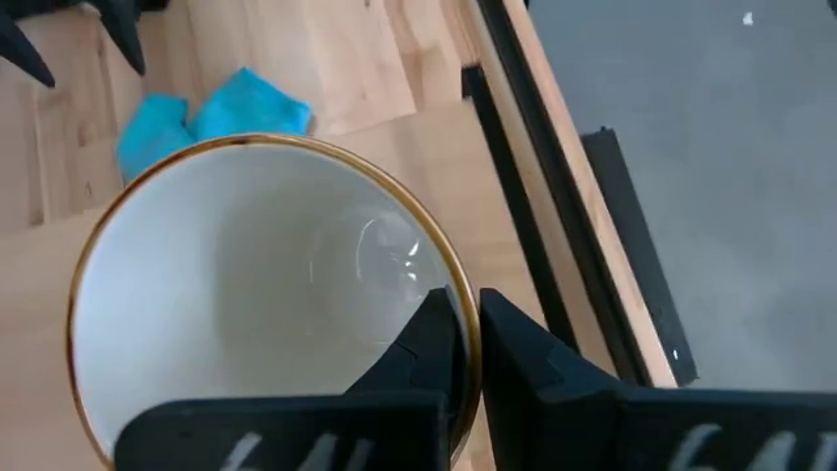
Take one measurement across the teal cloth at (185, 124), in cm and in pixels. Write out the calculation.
True size ≈ 17.8 cm
Edge pixels: (118, 143), (291, 96)
Apparent size = sqrt((291 - 118)^2 + (143 - 96)^2) = 179 px
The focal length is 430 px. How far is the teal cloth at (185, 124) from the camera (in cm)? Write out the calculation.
Depth = focal length * true size / apparent size = 430 * 17.8 / 179 = 42.8 cm
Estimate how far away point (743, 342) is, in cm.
114.8
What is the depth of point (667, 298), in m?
0.683
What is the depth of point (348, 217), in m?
0.130
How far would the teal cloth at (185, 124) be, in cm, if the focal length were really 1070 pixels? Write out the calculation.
Depth = focal length * true size / apparent size = 1070 * 17.8 / 179 = 106.4 cm
